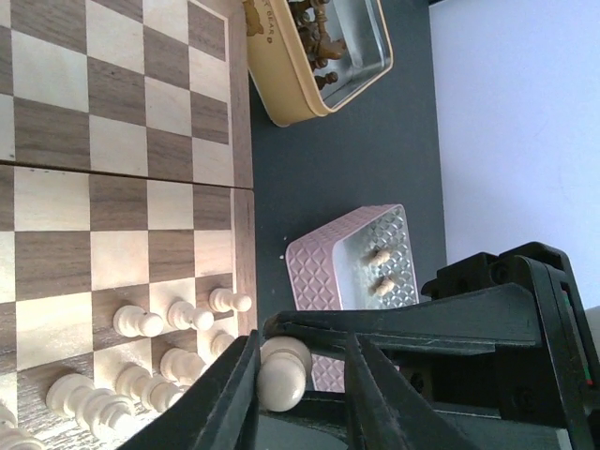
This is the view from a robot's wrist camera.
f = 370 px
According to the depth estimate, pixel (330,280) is 0.312m from the camera.
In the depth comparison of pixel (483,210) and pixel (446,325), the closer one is pixel (446,325).
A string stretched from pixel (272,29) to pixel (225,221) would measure 0.152m.
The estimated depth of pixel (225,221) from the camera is 0.249m.
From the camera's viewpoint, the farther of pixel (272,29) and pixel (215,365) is pixel (272,29).
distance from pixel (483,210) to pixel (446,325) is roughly 0.709m
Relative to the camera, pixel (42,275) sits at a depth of 0.162m.
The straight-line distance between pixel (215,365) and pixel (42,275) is 0.134m.
